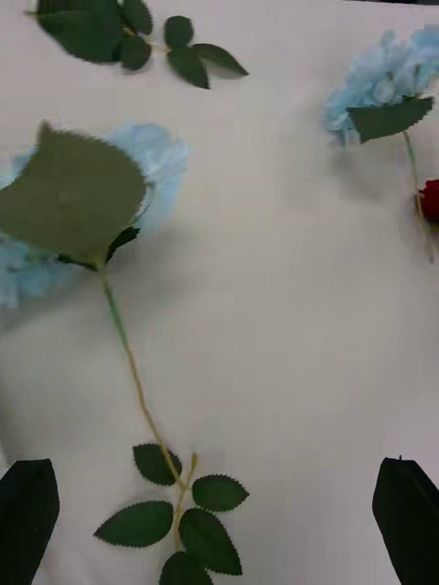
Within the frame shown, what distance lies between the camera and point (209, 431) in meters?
0.324

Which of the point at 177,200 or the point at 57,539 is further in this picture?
the point at 177,200

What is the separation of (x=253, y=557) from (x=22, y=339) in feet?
0.897

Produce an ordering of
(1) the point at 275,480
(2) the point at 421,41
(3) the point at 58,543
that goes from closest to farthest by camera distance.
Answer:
(3) the point at 58,543, (1) the point at 275,480, (2) the point at 421,41

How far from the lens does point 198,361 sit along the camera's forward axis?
1.103ft

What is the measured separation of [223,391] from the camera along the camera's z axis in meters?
0.338

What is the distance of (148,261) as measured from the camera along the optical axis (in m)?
0.340

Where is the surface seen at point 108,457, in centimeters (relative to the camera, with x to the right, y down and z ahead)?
(-8.8, 13.3, 28.8)

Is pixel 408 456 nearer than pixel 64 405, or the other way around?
pixel 64 405

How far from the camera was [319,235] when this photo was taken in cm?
43.0

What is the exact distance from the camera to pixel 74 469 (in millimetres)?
277

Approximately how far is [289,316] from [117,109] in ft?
0.920

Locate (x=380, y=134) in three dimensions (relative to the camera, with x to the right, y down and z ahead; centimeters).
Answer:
(17.2, -16.8, 37.7)

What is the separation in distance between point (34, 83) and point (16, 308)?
0.714 ft

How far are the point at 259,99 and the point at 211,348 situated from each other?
0.318 metres

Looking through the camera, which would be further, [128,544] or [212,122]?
[212,122]

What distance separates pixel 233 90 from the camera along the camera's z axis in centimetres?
43.2

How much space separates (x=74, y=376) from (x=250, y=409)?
0.535 feet

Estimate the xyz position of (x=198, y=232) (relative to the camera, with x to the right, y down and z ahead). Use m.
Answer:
(-0.020, -0.062, 0.367)

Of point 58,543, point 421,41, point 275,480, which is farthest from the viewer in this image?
point 421,41

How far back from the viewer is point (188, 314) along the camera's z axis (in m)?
0.343

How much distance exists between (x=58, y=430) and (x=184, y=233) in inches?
8.20

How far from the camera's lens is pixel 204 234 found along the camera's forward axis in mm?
370
